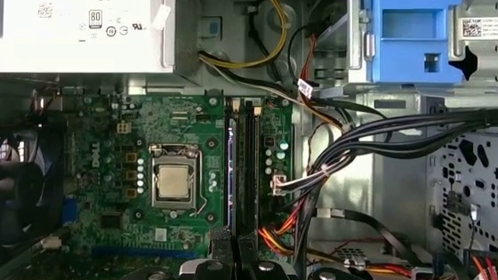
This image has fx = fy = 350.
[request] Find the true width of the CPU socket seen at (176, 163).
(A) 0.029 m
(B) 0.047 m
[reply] (B)
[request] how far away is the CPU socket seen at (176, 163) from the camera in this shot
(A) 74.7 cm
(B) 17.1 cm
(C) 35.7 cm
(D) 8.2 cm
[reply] (C)
